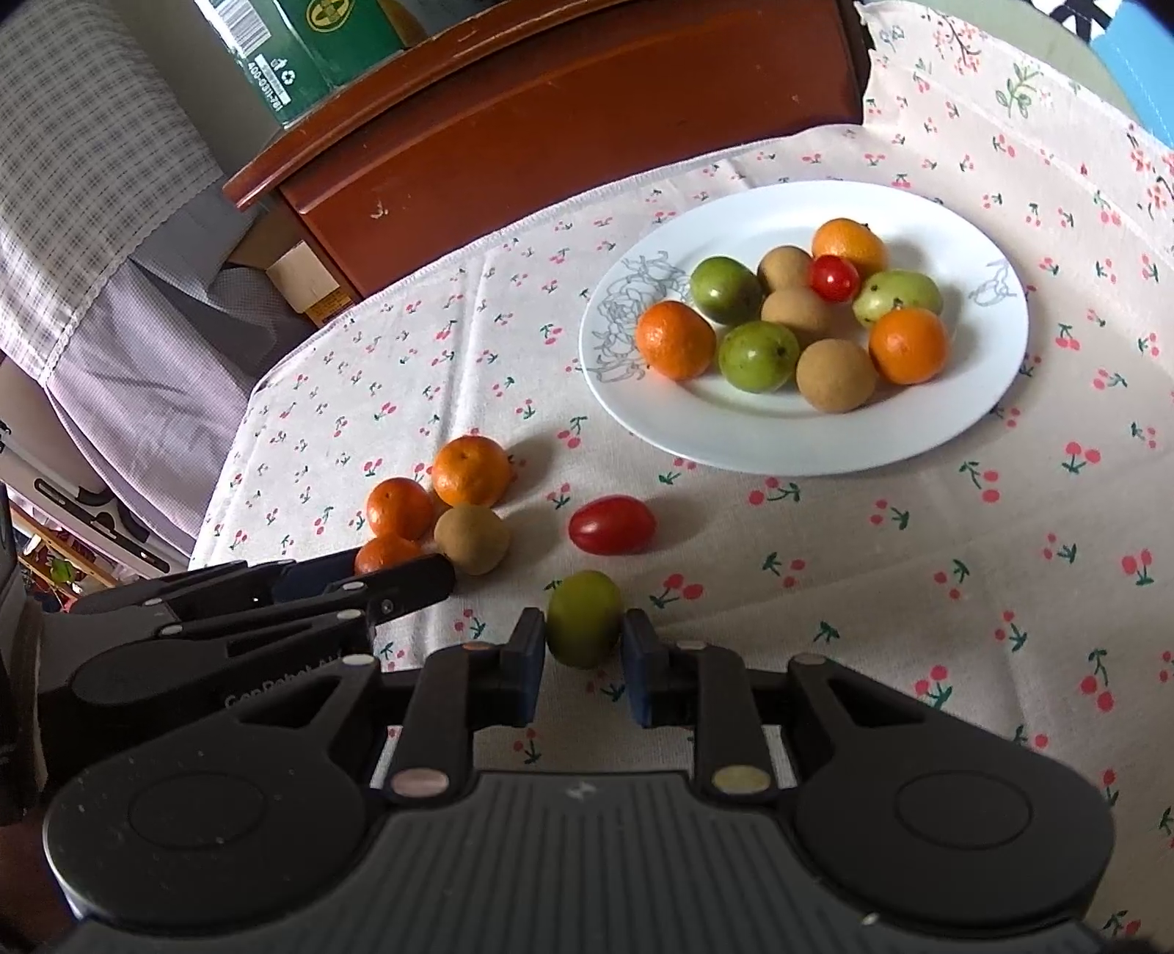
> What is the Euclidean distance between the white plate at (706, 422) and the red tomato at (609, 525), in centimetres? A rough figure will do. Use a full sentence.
The red tomato at (609, 525) lies at a distance from the white plate at (706, 422) of about 5 centimetres.
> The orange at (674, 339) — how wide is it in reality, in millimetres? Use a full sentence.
The orange at (674, 339) is roughly 32 millimetres across.
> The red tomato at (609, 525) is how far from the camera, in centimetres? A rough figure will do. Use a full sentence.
From the lens, the red tomato at (609, 525) is about 18 centimetres away.
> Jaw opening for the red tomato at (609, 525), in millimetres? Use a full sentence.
A grasp on the red tomato at (609, 525) requires a jaw opening of about 20 millimetres.
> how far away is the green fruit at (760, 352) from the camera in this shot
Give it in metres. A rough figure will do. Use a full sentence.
The green fruit at (760, 352) has a depth from the camera of 0.18 metres.
